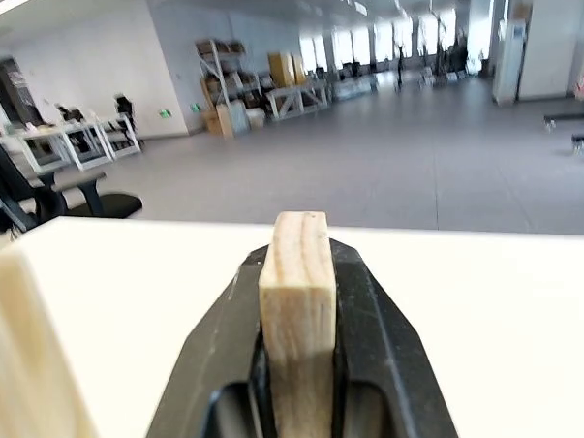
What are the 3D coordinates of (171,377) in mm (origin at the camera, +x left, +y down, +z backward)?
(22, 29, -52)

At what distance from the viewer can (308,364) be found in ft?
0.19

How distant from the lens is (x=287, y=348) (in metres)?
0.06

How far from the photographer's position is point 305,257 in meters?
0.06

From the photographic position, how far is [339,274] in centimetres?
7.0

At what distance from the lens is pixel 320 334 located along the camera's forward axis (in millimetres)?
57

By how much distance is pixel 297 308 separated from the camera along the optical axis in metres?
0.06

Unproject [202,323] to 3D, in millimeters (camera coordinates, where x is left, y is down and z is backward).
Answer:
(18, 22, -60)

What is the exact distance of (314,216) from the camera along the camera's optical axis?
8.0 centimetres

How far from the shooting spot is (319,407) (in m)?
0.06

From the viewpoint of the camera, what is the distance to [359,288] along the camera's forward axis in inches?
2.57
